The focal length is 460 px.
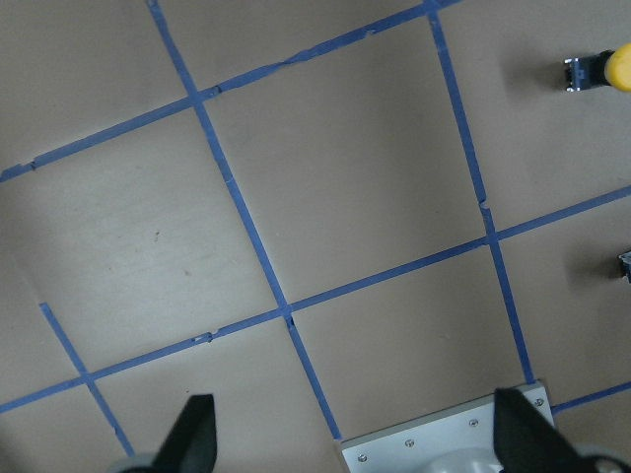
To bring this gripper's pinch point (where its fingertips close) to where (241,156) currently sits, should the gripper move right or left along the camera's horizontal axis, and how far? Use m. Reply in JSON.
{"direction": "left", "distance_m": 0.089}

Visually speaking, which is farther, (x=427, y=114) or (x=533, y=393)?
(x=533, y=393)

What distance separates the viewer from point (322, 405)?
21.73 inches

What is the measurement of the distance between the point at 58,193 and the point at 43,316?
14.5 centimetres

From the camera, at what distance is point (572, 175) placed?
1.560 ft

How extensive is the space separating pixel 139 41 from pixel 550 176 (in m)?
0.429

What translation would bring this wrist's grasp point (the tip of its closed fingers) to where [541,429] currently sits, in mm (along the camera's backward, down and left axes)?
(43, -8, -46)

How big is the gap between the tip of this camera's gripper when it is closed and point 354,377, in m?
0.398

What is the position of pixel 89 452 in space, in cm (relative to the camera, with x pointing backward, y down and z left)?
(-56.5, 26.8, 28.3)

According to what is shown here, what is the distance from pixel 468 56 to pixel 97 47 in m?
0.352

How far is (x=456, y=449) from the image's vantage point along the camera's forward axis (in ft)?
1.842

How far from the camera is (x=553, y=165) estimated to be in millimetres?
472

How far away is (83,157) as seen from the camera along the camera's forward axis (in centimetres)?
45.9

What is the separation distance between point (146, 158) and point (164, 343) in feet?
0.688

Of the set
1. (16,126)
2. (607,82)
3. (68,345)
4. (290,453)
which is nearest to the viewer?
(607,82)

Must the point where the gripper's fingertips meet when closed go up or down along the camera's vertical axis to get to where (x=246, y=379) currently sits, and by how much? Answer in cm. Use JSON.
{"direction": "down", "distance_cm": 11.1}

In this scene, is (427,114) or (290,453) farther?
(290,453)

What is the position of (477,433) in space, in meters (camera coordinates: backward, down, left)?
(-0.555, 0.239, -0.194)

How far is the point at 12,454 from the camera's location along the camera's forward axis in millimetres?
563

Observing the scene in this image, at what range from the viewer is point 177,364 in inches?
20.90

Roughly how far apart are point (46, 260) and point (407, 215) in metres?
0.388

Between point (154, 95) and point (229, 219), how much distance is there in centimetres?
14.1

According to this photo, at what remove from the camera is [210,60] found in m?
0.435

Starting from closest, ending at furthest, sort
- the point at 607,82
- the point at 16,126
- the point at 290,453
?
the point at 607,82, the point at 16,126, the point at 290,453

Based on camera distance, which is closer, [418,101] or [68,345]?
[418,101]

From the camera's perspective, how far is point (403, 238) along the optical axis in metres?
0.492

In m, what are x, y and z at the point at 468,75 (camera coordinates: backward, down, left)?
(-0.444, -0.156, -0.147)
